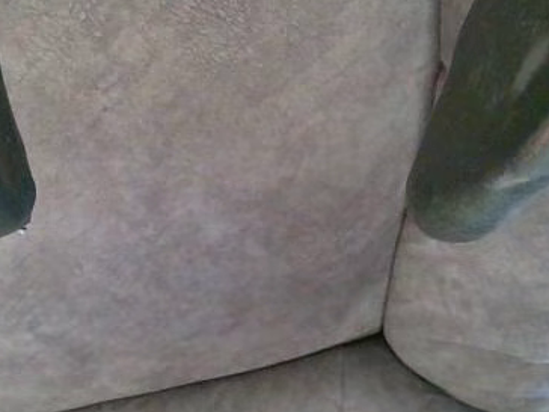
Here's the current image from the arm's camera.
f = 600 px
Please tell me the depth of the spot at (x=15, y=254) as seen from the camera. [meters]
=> Estimated at 0.44 meters.
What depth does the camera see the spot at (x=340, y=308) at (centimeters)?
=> It's about 62 centimeters away.
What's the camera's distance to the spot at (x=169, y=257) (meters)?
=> 0.48 meters.
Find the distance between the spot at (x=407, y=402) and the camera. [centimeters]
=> 65 centimeters or so.
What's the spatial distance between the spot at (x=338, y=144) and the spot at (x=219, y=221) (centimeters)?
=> It's about 11 centimeters.
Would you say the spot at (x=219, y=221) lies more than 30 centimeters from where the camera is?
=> Yep.
